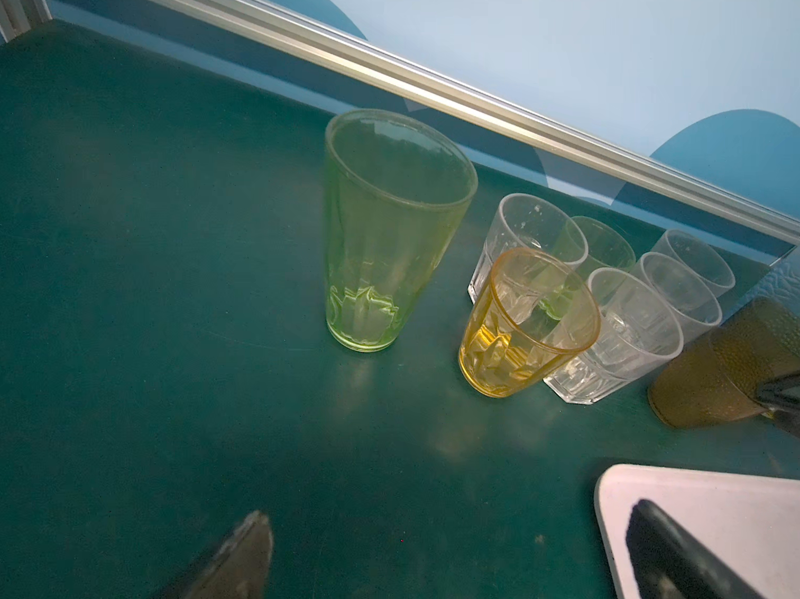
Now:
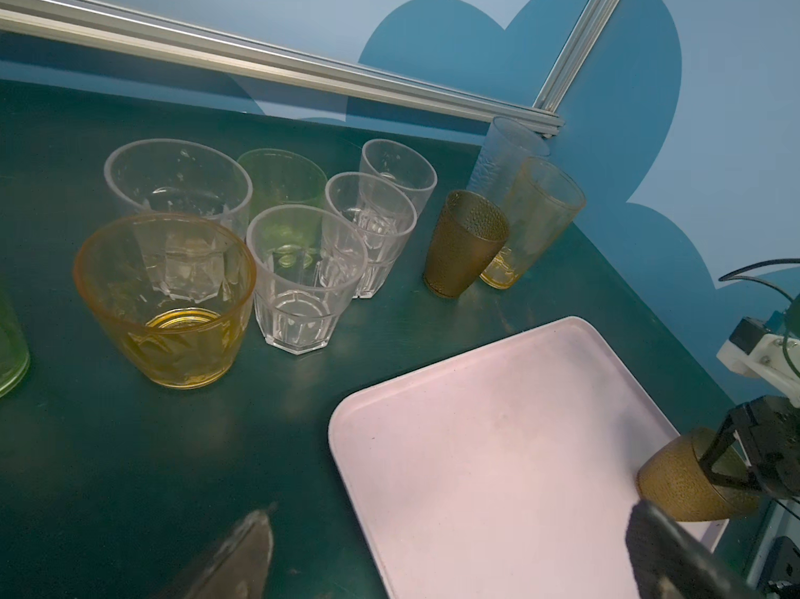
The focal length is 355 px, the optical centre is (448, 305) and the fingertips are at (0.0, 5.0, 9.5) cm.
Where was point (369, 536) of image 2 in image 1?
out of view
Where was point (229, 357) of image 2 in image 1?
[526, 384]
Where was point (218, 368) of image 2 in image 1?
[511, 387]
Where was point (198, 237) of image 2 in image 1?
[546, 277]
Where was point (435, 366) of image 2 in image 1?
[696, 473]
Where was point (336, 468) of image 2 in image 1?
[598, 529]
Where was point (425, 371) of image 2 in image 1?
[686, 473]
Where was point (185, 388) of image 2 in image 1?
[480, 392]
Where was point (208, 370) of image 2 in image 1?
[503, 385]
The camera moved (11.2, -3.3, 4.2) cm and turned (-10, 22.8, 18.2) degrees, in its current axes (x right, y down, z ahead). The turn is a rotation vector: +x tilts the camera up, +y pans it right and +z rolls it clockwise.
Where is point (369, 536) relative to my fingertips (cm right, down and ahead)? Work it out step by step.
Same point in image 1: out of view, so can't triangulate
Depth by eye ≈ 24.1 cm
Right of the camera ≈ -5.3 cm
Down from the camera ≈ 14.7 cm
From the fingertips = (right, down, depth) - fingertips = (-5.3, 14.7, 24.1) - (0.0, 5.0, 9.5) = (-5.3, 9.7, 14.6) cm
Would the fingertips close on that exact spot? no
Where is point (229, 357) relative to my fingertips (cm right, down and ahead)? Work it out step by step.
Same point in image 1: (526, 384)
Lens distortion: small
With the camera's turn undone = (526, 384) rotated by (10, -22.8, -18.2) degrees = (395, 315)
Shift in x = 395 - 229 = 166 px
Pixels from centre = 395 - 448 = -53 px
Depth = (focal length * move right - pixels from centre * move ahead) / shift = (355 * 11.2 - (-53) * 4.2) / 166 = (3976 - (-222.6)) / 166 = 4198.6 / 166 = 25.3 cm
Right of the camera ≈ -15.6 cm
Down from the camera ≈ 3.5 cm
From the fingertips = (right, down, depth) - fingertips = (-15.6, 3.5, 25.3) - (0.0, 5.0, 9.5) = (-15.6, -1.5, 15.8) cm
Would the fingertips close on that exact spot? no
